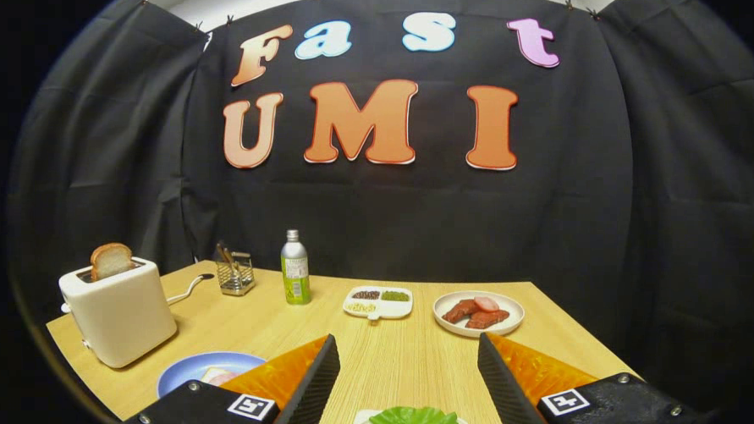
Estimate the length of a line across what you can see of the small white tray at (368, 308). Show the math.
Real size ≈ 16.5 cm
Edge pixels: (343, 302), (412, 302)
Size in the image = 412 - 343 = 69 px
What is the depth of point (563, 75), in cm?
71.0
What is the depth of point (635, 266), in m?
0.699
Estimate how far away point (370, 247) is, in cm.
89.3
